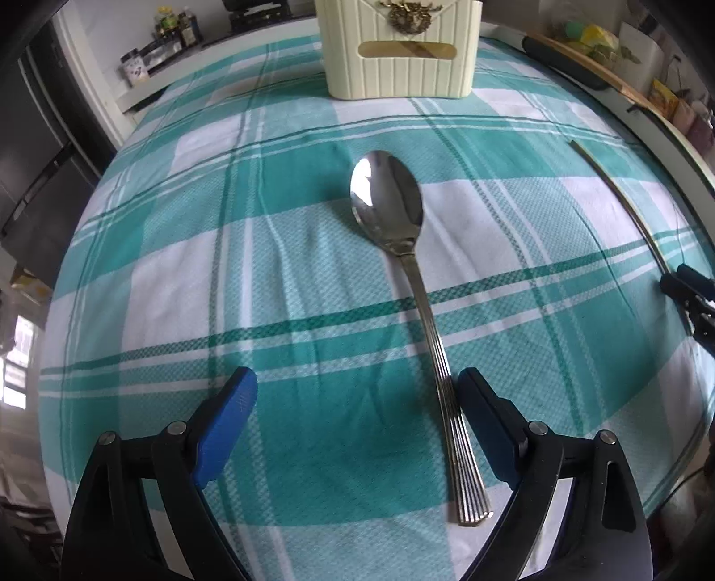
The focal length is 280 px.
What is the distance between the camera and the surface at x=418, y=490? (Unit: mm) Approximately 94 mm.
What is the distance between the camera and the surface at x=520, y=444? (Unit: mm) Approximately 61 mm.
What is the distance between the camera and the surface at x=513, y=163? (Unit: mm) Approximately 178 mm.
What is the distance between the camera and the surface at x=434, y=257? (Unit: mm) Approximately 143 mm.
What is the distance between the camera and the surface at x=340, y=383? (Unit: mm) Approximately 119 mm.
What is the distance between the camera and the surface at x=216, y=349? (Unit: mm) Approximately 129 mm.
